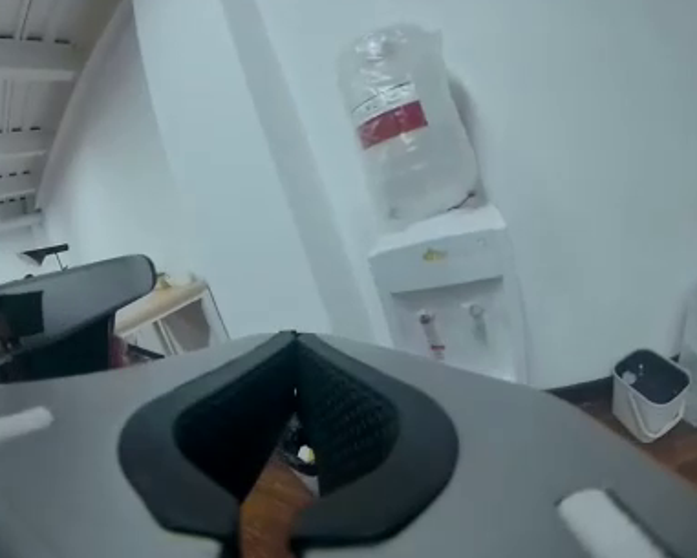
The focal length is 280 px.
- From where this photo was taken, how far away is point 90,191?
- 179.3 centimeters
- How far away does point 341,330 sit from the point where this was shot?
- 90.7 centimeters
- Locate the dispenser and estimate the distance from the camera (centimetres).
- 452,284, 57.8 centimeters
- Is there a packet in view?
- nope
